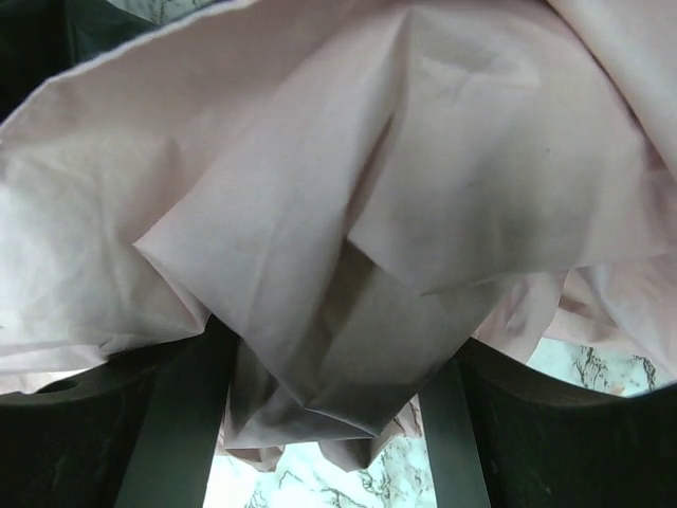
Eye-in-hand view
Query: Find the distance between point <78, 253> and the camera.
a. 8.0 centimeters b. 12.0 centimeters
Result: a
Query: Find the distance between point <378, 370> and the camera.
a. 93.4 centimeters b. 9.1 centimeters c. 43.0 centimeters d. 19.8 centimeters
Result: b
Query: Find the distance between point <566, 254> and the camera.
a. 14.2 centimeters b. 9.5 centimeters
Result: b
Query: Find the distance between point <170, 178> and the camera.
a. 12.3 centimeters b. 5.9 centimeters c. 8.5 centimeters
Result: c
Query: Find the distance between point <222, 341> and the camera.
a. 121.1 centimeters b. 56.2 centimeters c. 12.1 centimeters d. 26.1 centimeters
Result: c
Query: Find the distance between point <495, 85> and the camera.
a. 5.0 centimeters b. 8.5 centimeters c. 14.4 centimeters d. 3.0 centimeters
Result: b
